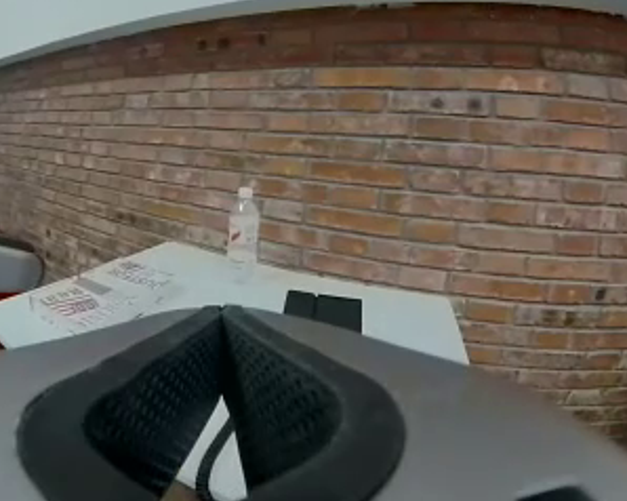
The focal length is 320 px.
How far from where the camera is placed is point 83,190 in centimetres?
103.3

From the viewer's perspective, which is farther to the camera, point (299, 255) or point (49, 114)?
point (49, 114)

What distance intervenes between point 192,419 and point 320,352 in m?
0.047

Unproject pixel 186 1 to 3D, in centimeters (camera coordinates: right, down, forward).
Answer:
(-29.9, -62.8, 59.6)

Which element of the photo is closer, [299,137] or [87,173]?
[299,137]

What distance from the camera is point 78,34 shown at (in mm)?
692

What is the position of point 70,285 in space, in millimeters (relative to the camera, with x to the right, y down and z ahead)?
(-469, 100, 532)

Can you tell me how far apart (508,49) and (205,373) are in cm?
86.5

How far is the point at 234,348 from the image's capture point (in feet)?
0.349

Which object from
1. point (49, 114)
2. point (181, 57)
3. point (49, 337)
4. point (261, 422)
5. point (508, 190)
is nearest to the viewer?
point (261, 422)

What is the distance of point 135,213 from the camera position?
98.6cm

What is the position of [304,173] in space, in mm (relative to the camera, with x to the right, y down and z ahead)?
(-20, -193, 811)

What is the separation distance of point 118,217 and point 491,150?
1.157m

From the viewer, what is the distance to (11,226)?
126.2cm

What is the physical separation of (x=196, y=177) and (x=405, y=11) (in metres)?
0.733

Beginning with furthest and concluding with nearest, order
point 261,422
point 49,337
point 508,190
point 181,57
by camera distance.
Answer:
point 181,57 > point 508,190 > point 49,337 > point 261,422

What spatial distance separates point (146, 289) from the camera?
59.1 cm

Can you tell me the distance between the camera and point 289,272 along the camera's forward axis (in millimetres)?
882

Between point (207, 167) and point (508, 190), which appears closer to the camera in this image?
point (508, 190)

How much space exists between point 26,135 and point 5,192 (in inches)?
16.86

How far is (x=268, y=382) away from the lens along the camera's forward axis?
0.308 feet

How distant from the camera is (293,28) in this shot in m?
0.704

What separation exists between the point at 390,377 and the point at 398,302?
729 mm
